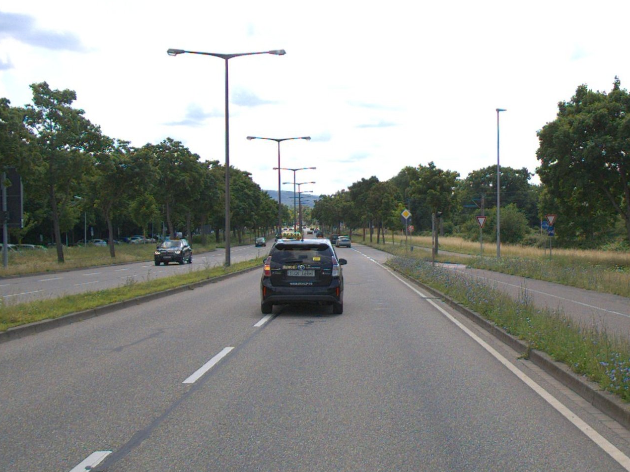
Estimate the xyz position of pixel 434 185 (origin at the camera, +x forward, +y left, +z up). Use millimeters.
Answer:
(69903, -10479, 4275)

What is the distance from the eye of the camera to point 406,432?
650 centimetres

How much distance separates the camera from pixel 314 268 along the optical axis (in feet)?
51.6

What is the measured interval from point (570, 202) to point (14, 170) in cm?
3550

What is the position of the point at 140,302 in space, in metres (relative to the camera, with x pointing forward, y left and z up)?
(19.49, 4.14, -1.52)

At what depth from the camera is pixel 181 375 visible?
9.35 meters

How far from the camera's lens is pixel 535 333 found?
1115 cm

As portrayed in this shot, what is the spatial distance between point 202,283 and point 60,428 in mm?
20599

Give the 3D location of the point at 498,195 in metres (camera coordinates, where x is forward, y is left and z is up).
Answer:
(44.45, -10.29, 2.17)

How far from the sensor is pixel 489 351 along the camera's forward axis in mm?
11283

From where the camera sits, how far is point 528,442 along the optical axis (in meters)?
6.08

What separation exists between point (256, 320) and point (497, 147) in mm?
31610

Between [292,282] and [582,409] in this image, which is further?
[292,282]

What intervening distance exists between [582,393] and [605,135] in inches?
1673

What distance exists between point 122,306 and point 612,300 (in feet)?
36.0

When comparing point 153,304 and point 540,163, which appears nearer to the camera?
point 153,304

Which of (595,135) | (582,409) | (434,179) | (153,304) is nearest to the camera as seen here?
(582,409)

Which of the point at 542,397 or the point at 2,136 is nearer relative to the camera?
the point at 542,397

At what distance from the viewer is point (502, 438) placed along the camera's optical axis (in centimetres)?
624

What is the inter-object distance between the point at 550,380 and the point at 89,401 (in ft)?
16.2

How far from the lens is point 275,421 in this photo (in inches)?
273

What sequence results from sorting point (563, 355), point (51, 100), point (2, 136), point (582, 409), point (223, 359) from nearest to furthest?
point (582, 409) < point (563, 355) < point (223, 359) < point (2, 136) < point (51, 100)

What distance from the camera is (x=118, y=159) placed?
57073 mm
